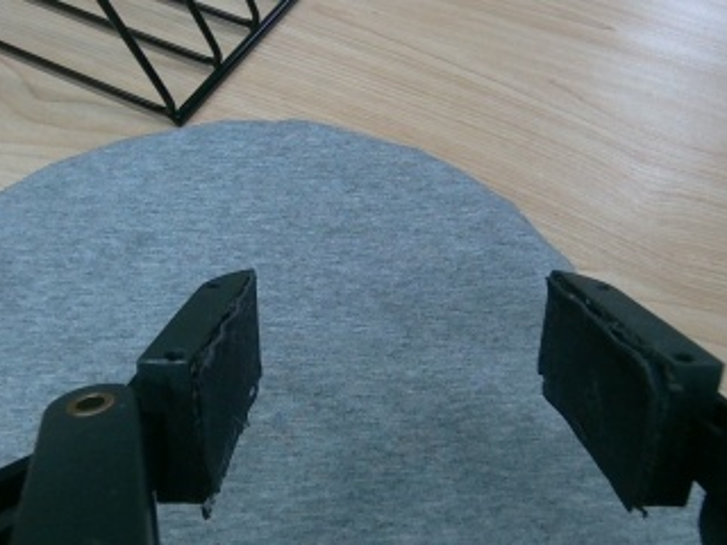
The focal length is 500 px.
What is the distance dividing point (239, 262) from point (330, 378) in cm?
4.7

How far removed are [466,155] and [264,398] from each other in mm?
122

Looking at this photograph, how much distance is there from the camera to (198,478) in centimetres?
7.0

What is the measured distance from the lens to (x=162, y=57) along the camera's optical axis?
8.11 inches

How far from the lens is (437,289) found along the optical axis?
0.515 ft

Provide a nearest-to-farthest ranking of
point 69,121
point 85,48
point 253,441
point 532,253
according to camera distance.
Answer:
point 253,441 < point 532,253 < point 69,121 < point 85,48

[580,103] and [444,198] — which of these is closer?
[444,198]

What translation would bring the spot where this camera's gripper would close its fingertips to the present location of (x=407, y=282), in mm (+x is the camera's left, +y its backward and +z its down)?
(-6, -45, -3)

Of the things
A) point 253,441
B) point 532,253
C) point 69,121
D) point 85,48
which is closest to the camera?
point 253,441

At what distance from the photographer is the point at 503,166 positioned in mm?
195

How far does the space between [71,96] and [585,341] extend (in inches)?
7.96

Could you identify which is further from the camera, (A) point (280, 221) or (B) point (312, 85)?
(B) point (312, 85)

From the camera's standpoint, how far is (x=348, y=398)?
139 mm

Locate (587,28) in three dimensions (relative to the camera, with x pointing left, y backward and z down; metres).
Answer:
(-0.113, -0.249, -0.123)

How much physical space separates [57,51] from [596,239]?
228 mm

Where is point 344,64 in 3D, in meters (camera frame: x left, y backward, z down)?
(0.008, -0.216, -0.091)

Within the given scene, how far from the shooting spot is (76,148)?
0.583 feet

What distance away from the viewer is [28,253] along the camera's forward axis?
149mm

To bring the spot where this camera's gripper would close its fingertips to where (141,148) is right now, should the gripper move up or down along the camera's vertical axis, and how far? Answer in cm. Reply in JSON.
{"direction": "up", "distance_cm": 5.0}

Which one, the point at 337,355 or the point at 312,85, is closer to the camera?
the point at 337,355

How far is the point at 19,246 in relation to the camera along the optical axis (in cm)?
14.9

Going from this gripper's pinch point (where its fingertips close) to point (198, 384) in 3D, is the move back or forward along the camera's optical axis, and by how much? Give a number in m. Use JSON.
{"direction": "back", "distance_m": 0.045}

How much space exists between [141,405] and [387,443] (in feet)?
0.27

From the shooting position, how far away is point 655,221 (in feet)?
0.62

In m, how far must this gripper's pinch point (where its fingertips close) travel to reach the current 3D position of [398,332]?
0.04

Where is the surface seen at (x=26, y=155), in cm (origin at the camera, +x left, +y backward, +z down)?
(12.1, -17.4, -4.2)

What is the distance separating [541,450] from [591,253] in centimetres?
7.8
